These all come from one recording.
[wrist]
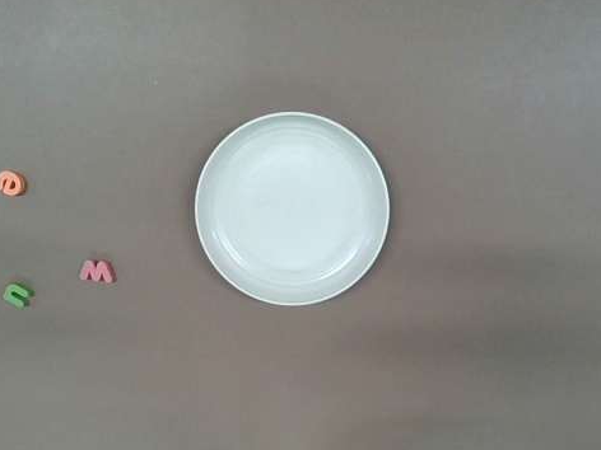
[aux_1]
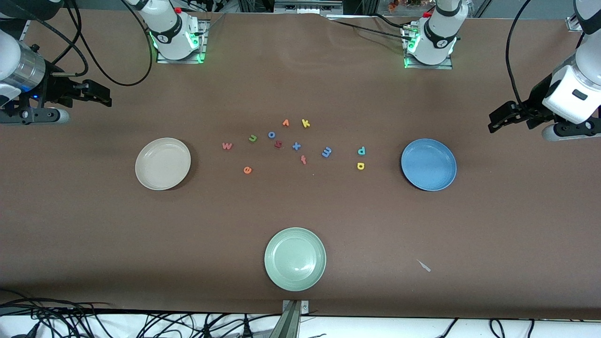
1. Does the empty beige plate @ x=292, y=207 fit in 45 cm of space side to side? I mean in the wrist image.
Yep.
